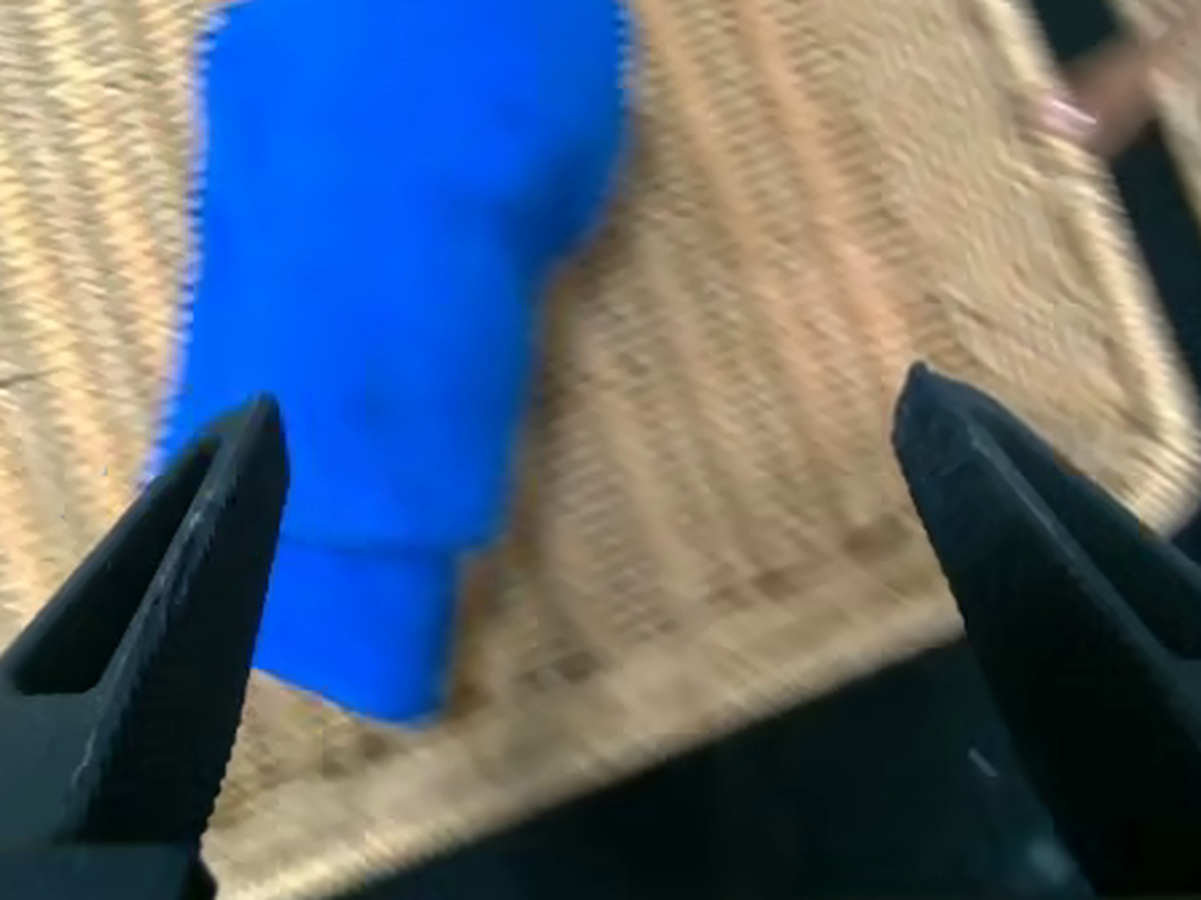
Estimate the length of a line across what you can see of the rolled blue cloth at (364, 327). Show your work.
Real size ≈ 9.0 cm
Edge pixels: (188, 308), (532, 347)
Size in pixels = sqrt((532 - 188)^2 + (347 - 308)^2) = 346 px
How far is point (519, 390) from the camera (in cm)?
21.3
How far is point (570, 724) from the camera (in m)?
0.225
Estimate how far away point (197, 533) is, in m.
0.097
